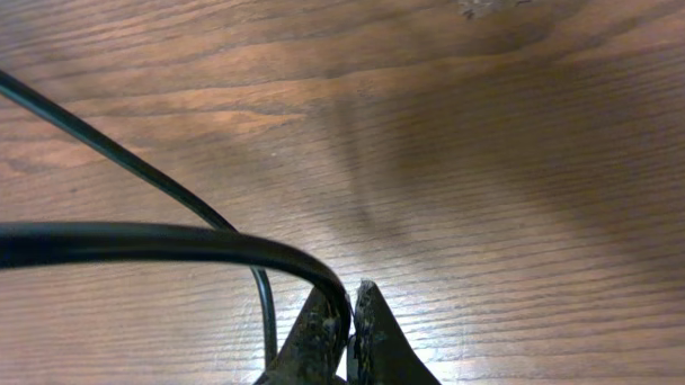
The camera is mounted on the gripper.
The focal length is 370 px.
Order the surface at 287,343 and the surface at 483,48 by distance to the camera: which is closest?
the surface at 287,343
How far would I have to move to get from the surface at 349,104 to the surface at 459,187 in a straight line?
7.7 centimeters
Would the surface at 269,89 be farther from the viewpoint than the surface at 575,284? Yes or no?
yes
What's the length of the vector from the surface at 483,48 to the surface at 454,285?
13.1 centimeters
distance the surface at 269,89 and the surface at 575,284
20.0 centimeters
